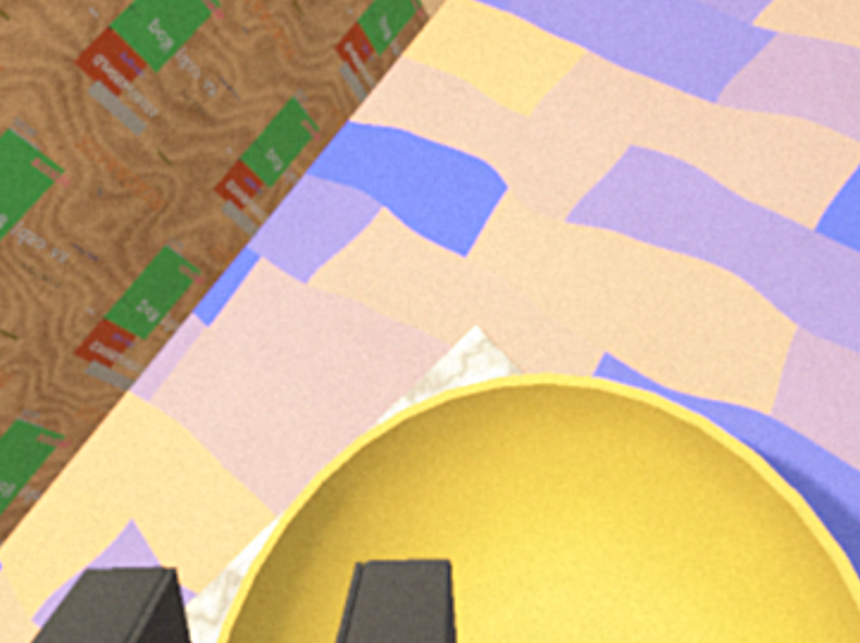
### sideways move needed to align with the bowl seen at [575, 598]? Answer in millimeters. Roughly is fine.
Around 42 mm right.

### Is the robot's tool lined up with pixel [563, 406], allowing 47 mm of error?
nope

### What forward advance puts the fingertips level with the bowl? Answer in millimeters. Roughly is fine.
The bowl is 128 mm ahead.

### Tell me whether the jaws would still fall short of pixel [444, 427] once pushed 300 mm along their axis.
nope

### How far laterally do the gripper fingers have to travel to be aligned with pixel [444, 427]? Answer in millimeters. Roughly is fine.
For pixel [444, 427]: 3 mm right.

